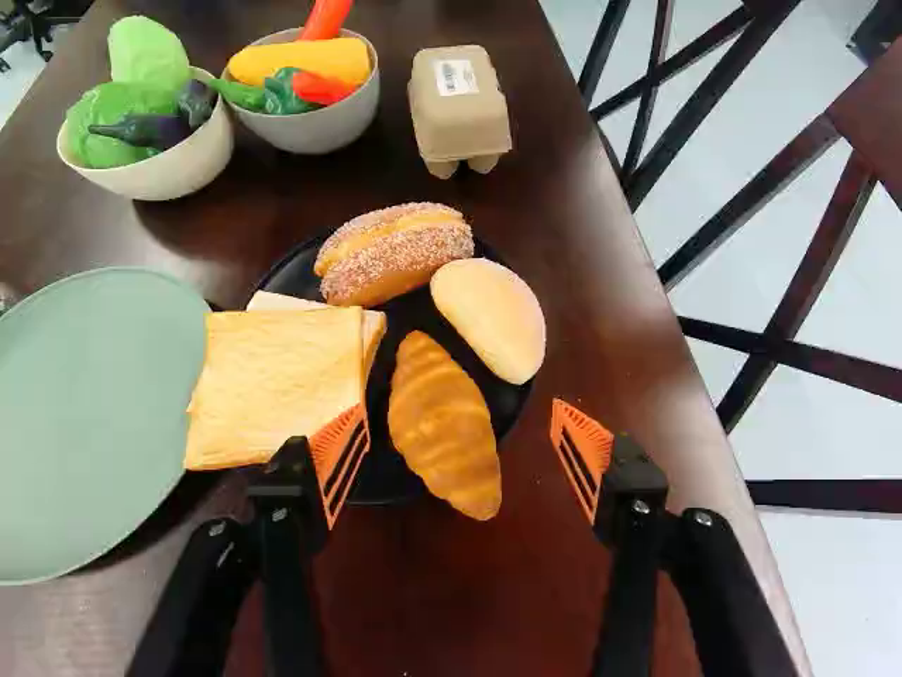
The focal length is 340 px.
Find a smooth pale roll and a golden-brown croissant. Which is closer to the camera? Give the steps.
Smooth pale roll: at (493, 309), depth ≈ 24.3 cm
Golden-brown croissant: at (440, 422), depth ≈ 21.1 cm
Comparison: 21.1 < 24.3
Answer: golden-brown croissant
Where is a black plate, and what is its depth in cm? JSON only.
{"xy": [386, 480], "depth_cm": 24.1}
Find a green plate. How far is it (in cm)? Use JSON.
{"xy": [102, 351], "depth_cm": 28.4}
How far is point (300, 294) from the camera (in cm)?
30.9
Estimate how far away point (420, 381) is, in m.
0.23
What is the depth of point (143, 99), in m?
0.30
